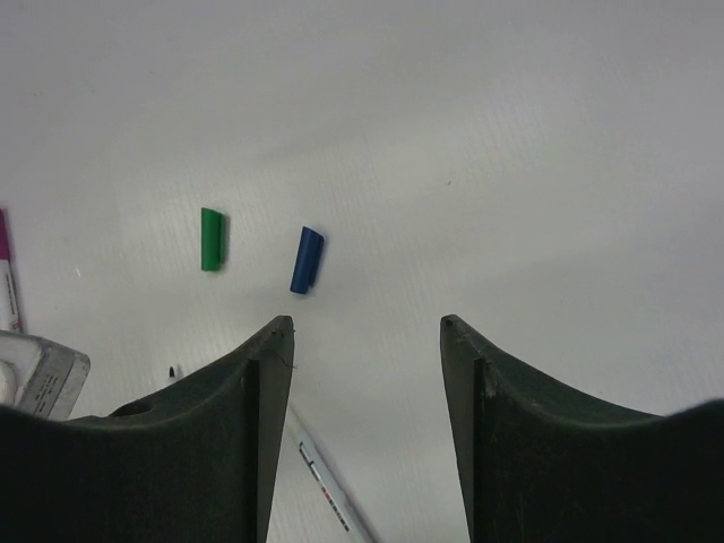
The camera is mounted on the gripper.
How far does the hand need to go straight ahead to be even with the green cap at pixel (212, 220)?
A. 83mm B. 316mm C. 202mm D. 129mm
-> D
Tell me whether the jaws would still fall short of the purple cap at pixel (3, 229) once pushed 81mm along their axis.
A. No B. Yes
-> B
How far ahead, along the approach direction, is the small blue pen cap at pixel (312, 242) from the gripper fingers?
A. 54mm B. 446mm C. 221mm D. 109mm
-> D
